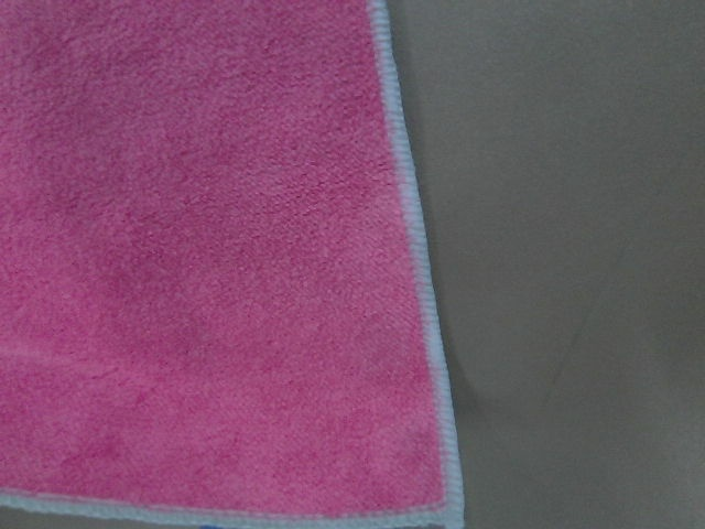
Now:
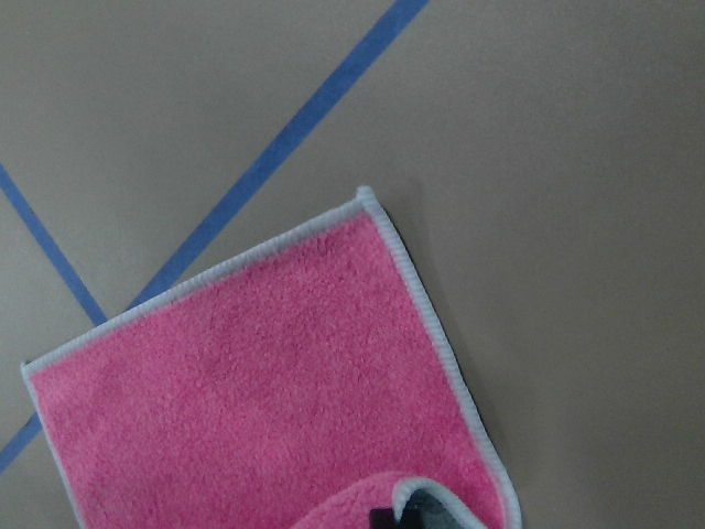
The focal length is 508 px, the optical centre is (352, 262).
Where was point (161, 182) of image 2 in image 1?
out of view
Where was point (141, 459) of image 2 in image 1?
out of view
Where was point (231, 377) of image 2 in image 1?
[107, 32]
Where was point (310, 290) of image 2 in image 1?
out of view
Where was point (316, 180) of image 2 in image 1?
out of view
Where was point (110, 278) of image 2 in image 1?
out of view
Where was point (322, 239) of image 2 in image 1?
out of view
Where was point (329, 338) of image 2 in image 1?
[243, 0]
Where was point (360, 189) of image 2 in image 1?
out of view
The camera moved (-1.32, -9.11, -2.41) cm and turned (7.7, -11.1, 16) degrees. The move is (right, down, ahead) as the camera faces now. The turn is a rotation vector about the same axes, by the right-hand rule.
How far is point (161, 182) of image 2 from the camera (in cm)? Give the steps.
Same point in image 1: out of view, so can't triangulate
Estimated depth ≈ 24.7 cm
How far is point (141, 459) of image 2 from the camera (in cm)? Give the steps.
Same point in image 1: out of view, so can't triangulate
Estimated depth ≈ 27.0 cm
